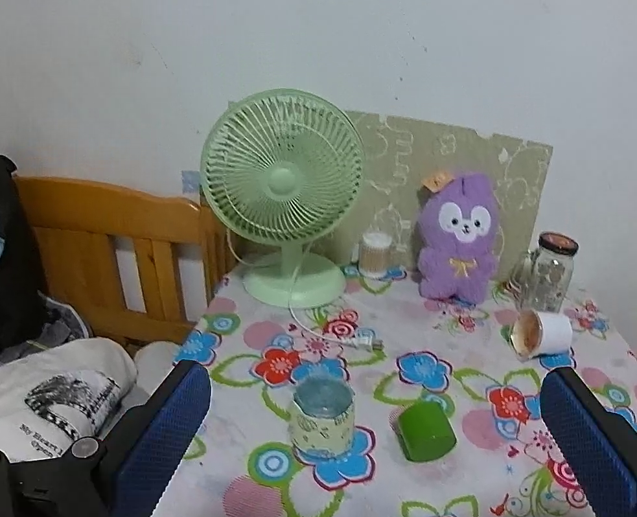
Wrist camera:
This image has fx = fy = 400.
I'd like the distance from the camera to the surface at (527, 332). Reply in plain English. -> The z-distance from the camera to the surface at (527, 332) is 52.5 cm.
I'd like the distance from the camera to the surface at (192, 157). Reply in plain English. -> The z-distance from the camera to the surface at (192, 157) is 71.3 cm.
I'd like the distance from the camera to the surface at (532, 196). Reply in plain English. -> The z-distance from the camera to the surface at (532, 196) is 66.8 cm.
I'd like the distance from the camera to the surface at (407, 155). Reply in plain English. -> The z-distance from the camera to the surface at (407, 155) is 67.1 cm.
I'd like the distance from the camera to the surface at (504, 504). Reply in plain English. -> The z-distance from the camera to the surface at (504, 504) is 30.7 cm.
